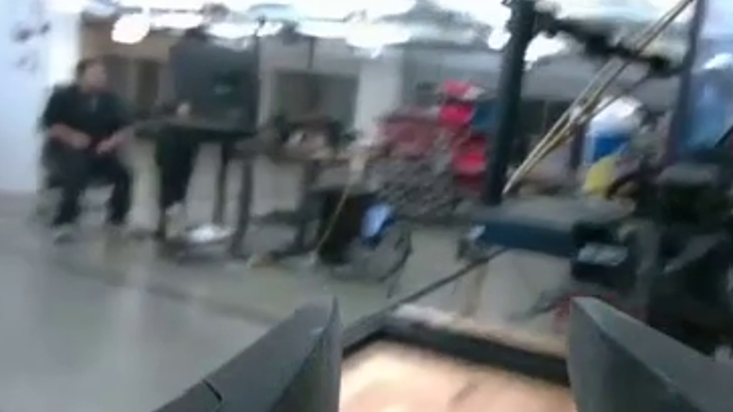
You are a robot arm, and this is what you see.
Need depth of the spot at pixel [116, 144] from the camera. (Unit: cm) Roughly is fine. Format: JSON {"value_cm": 408}
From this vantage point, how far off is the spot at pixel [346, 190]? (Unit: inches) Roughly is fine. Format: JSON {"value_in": 152}
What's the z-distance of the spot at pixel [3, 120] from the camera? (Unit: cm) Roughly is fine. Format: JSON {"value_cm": 428}
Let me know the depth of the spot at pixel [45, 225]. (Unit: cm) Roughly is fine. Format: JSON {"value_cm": 417}
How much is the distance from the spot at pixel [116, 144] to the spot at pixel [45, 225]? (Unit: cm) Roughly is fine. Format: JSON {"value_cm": 69}
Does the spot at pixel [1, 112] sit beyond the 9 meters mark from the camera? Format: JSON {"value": false}
